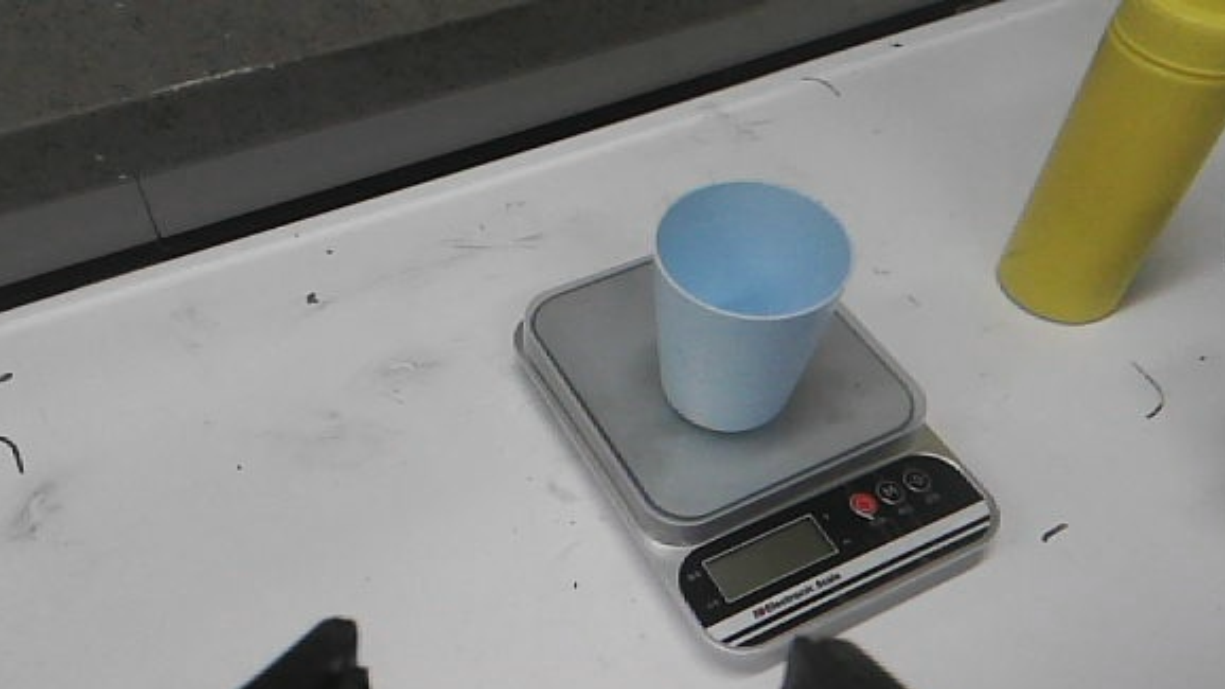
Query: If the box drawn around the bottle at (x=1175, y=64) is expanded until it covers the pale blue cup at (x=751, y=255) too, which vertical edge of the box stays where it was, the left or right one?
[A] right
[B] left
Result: [A] right
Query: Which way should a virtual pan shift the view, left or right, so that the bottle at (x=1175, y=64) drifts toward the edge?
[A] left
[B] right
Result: [A] left
